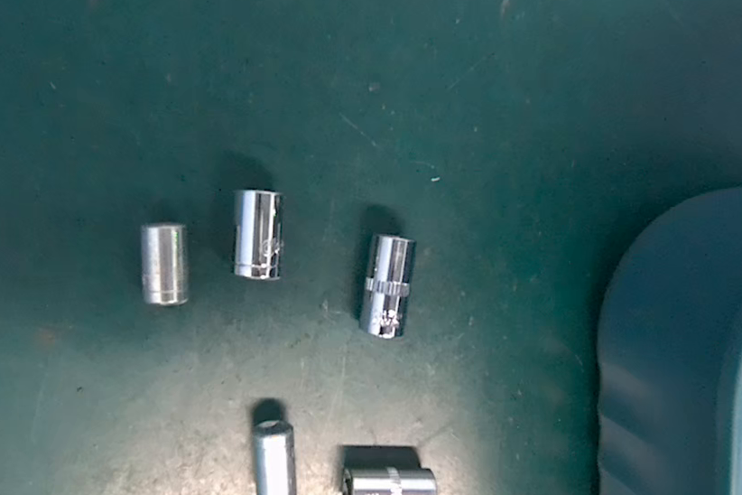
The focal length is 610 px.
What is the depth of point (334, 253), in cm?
16.5
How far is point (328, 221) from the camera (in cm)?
16.4
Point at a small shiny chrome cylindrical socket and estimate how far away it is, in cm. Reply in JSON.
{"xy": [255, 204], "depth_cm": 15.0}
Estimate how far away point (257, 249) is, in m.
0.152
